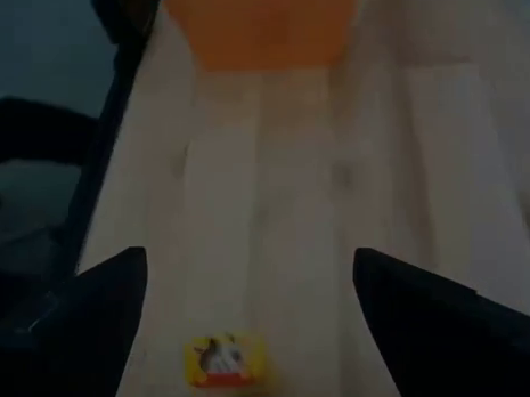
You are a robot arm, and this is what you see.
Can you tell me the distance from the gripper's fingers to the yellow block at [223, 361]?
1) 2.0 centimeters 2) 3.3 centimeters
2)
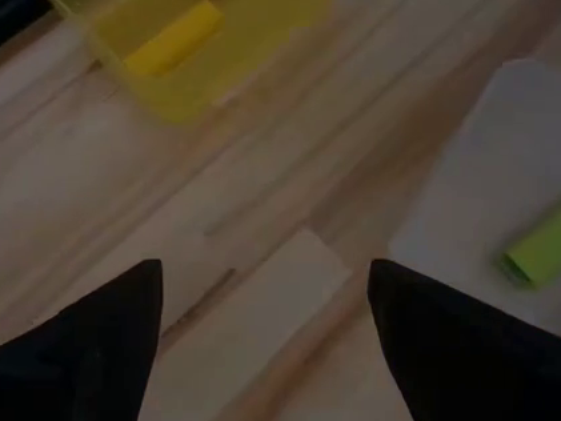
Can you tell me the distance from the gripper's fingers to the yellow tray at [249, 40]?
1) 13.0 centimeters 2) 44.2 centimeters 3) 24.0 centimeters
3)
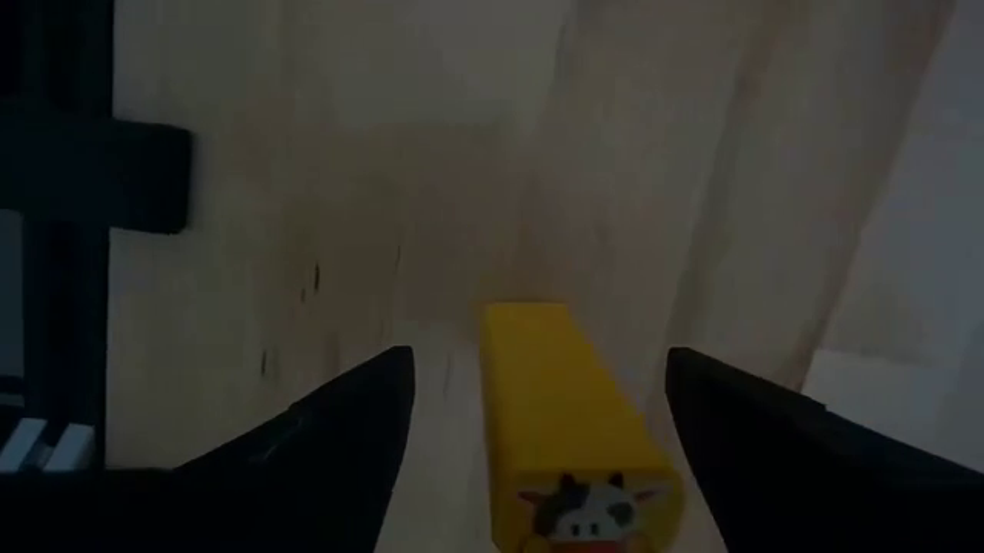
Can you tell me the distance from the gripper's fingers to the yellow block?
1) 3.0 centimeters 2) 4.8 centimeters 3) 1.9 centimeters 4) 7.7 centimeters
1)
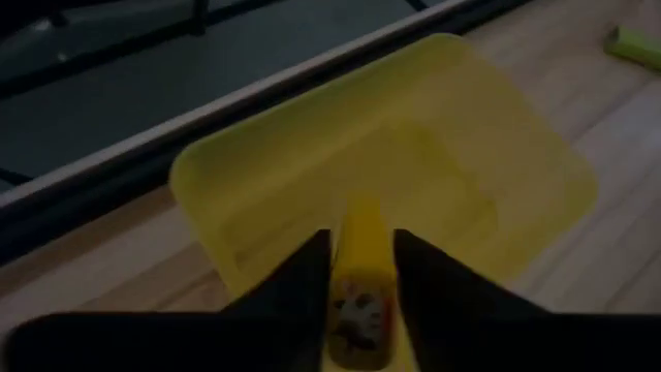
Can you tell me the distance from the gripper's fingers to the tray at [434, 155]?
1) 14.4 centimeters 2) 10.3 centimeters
1)
